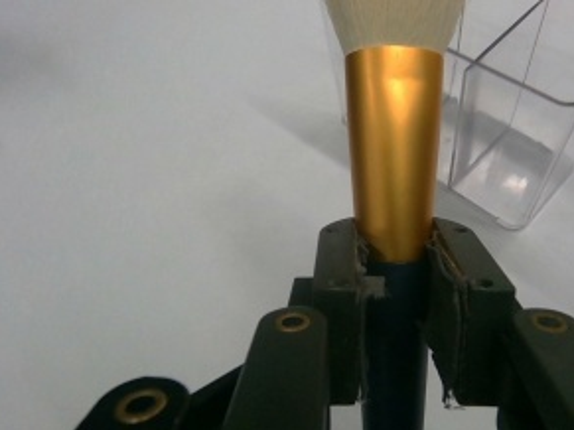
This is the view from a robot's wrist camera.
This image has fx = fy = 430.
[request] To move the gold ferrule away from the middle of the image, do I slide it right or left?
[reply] Right
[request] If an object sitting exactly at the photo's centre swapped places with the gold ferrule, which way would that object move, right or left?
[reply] Right
